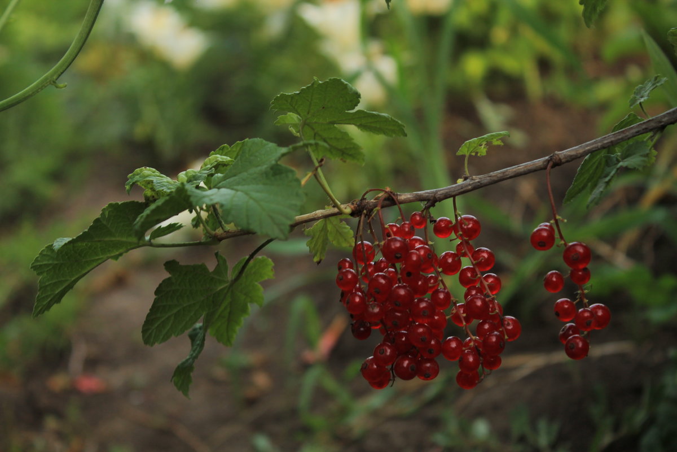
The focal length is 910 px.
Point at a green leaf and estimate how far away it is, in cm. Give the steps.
Location: (332, 114)
Opposite edges: (273, 99), (405, 135)
Apparent size = √((405 − 273)² + (135 − 99)²) = 137 px
Actual size ≈ 4.7 cm
Distance = focal length × actual size ÷ apparent size = 910 × 4.7 ÷ 137 = 31.2 cm
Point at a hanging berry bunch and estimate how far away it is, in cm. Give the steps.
Location: (423, 299)
Opposite edges: (361, 214), (482, 379)
Apparent size = √((482 − 361)² + (379 − 214)²) = 205 px
Actual size ≈ 6.9 cm
Distance = focal length × actual size ÷ apparent size = 910 × 6.9 ÷ 205 = 30.6 cm
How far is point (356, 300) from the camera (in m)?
0.303
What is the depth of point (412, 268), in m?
0.301
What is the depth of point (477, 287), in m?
0.315
